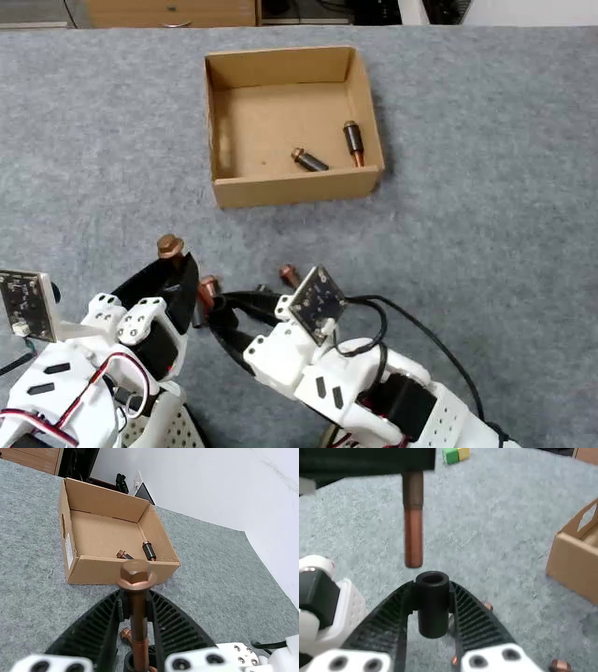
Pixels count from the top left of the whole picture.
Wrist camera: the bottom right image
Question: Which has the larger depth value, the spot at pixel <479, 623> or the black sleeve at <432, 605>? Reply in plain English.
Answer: Comparing the black sleeve at <432, 605> and the spot at pixel <479, 623>, the more distant object is the black sleeve at <432, 605>.

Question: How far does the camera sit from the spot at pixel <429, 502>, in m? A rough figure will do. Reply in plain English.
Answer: From where the picture was taken, the spot at pixel <429, 502> is about 0.41 meters away.

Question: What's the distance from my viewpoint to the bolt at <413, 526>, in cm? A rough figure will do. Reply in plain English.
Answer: In this image, the depth of the bolt at <413, 526> is roughly 11 centimeters.

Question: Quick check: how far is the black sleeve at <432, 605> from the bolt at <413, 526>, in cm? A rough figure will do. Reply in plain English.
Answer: The distance separating the black sleeve at <432, 605> and the bolt at <413, 526> is roughly 5 centimeters.

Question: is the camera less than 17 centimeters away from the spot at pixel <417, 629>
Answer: Nope.

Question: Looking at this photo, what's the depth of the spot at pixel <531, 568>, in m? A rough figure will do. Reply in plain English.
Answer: The range from the camera to the spot at pixel <531, 568> is 0.26 meters.

